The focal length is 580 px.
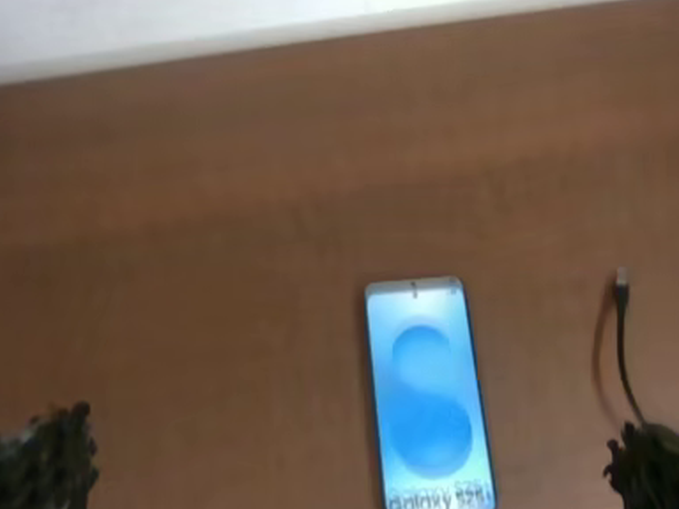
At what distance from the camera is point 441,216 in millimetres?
449

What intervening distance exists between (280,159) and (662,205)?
0.314 metres

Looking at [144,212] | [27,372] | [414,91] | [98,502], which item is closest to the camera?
[98,502]

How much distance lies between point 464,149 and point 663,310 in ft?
0.654

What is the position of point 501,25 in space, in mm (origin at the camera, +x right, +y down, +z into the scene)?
(147, -208, 512)

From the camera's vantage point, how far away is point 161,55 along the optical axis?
487 millimetres

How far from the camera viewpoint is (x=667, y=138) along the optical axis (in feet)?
1.565

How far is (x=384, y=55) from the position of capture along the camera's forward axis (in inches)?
19.59

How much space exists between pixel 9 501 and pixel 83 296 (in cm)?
37.3

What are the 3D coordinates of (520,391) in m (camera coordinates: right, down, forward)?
(0.130, 0.098, 0.407)

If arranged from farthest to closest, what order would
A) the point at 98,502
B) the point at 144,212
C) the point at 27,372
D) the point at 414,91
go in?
the point at 414,91 > the point at 144,212 > the point at 27,372 > the point at 98,502

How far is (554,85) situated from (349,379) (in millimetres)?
309

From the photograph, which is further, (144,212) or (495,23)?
(495,23)

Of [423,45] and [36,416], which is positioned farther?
[423,45]

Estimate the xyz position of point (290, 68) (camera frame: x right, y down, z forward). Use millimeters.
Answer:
(-41, -160, 492)

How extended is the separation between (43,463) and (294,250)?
35.4 centimetres

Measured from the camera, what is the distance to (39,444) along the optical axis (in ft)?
0.280

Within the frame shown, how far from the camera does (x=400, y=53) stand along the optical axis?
49.9cm

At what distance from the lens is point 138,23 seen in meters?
0.450

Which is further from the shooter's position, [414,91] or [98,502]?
[414,91]

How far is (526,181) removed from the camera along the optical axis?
46.1cm

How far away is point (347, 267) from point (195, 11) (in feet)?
0.762

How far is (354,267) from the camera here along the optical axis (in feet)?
1.426
